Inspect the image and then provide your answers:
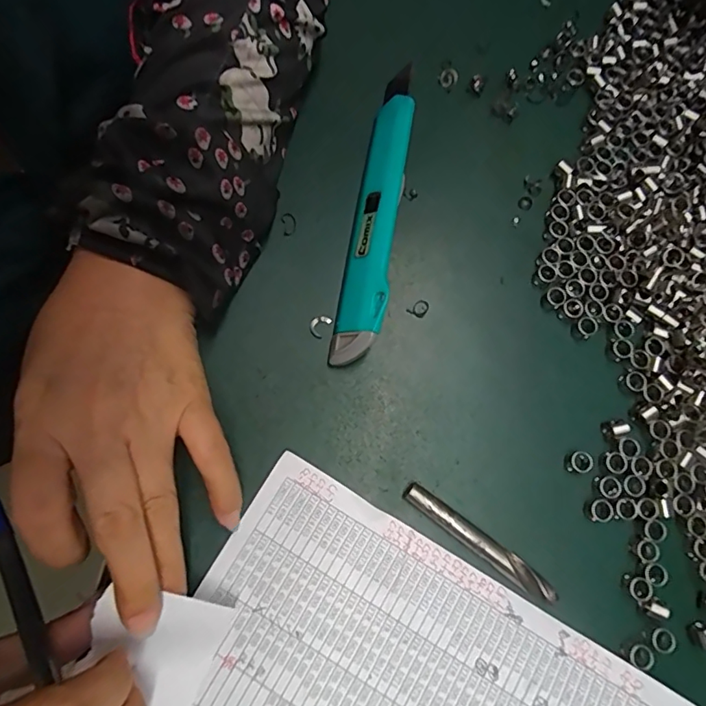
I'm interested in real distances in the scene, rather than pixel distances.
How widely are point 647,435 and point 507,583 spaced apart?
9.9 centimetres

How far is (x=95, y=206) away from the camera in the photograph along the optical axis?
19.8 cm

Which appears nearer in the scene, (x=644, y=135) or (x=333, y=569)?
(x=333, y=569)

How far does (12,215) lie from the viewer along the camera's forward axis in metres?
0.206

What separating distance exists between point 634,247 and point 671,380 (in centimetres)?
7.2

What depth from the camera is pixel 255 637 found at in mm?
220

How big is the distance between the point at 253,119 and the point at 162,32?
51mm

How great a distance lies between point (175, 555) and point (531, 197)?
25.1 centimetres

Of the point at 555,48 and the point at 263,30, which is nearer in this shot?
the point at 263,30

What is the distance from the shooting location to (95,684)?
0.542 feet

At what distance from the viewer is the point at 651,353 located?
0.841ft

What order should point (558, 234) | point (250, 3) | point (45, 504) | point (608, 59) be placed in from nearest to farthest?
point (45, 504) < point (250, 3) < point (558, 234) < point (608, 59)

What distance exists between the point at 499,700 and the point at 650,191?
0.264 metres

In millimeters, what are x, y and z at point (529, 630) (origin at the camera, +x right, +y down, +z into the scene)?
(79, 124, 226)

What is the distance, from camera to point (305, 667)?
219mm

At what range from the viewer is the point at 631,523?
0.786 ft

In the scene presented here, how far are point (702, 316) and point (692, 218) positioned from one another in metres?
0.060

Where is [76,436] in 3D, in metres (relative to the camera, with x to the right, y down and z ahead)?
(-0.102, 0.031, 0.187)

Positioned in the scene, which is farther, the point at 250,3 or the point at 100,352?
the point at 250,3

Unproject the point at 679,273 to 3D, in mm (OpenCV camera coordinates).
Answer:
(170, -41, 264)

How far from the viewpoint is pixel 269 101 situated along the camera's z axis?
0.791 feet

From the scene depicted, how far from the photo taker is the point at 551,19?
316mm

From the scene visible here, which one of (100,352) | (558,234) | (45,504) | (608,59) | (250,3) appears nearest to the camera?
(45,504)
